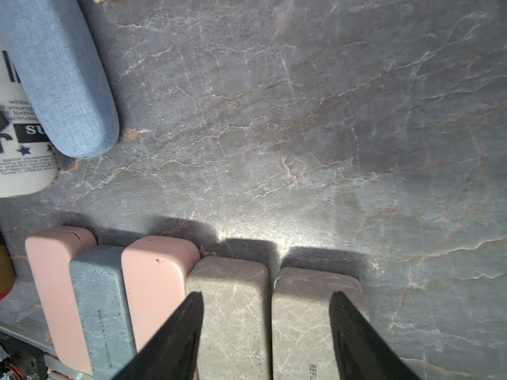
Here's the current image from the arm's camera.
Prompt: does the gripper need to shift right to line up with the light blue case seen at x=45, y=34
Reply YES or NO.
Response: NO

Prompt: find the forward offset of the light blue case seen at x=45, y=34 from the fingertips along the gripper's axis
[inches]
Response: Along the gripper's pointing direction, the light blue case seen at x=45, y=34 lies ahead of the fingertips by 4.7in.

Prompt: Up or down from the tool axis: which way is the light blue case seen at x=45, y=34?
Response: In the gripper's own frame, pointing straight at the light blue case seen at x=45, y=34 requires the gripper to move up.

